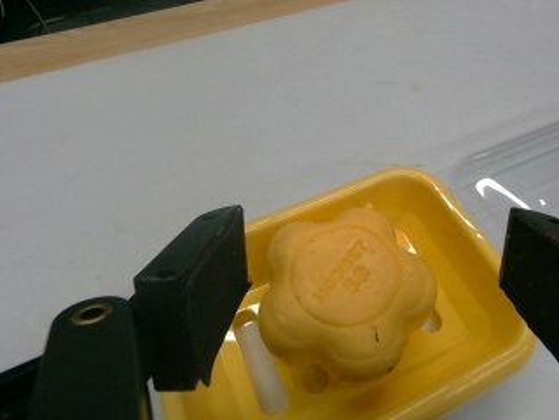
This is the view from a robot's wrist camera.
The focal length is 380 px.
Q: Getting the flower-shaped soap near <348, 300> to the yellow soap dish near <472, 345> means moving it which way on screen, right or left?
A: Right
Q: Robot gripper fingers open to 11 centimetres: is the flower-shaped soap near <348, 300> narrow enough to fit between them?
A: Yes
